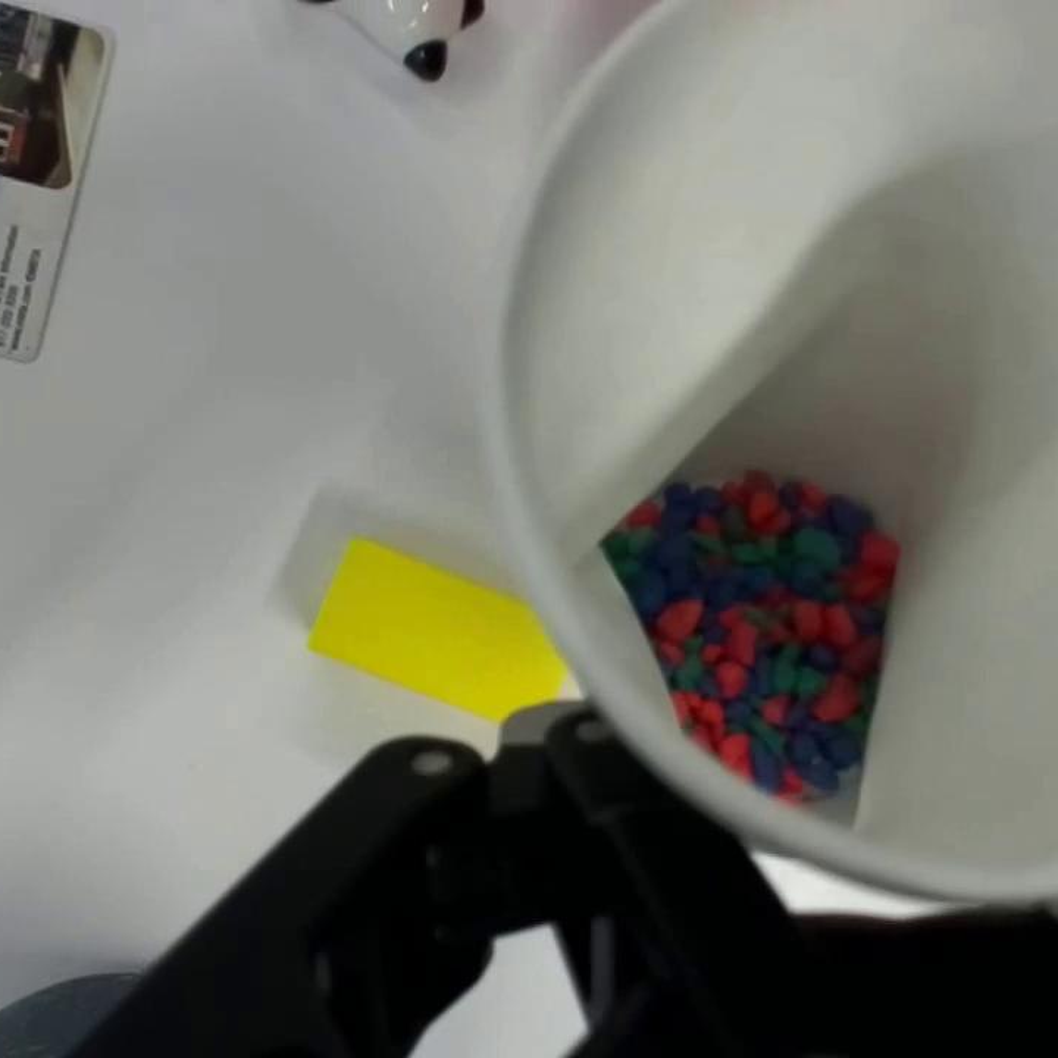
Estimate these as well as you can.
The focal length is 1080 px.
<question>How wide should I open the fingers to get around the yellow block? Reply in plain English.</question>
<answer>2.8 centimeters or so.</answer>
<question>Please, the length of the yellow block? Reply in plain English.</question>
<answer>It measures roughly 5.8 centimeters.</answer>
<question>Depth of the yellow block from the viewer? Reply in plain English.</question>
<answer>The yellow block sits about 24.9 centimeters away.</answer>
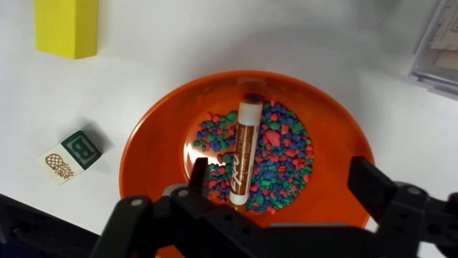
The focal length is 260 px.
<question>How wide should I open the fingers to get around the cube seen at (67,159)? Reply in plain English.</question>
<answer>2.9 centimeters or so.</answer>
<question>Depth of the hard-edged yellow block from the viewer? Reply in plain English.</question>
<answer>The hard-edged yellow block sits about 17.8 centimeters away.</answer>
